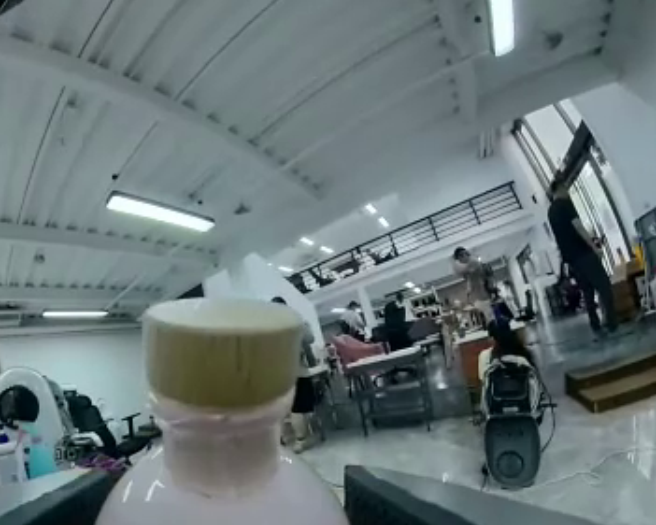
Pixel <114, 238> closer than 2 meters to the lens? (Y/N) N
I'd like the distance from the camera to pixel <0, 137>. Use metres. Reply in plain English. About 1.1 meters from the camera.
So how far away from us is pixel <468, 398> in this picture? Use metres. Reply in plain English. Close to 2.6 meters.
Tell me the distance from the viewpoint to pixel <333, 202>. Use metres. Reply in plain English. It's about 3.7 meters away.
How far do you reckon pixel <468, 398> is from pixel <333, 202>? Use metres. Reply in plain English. That's roughly 2.6 meters.
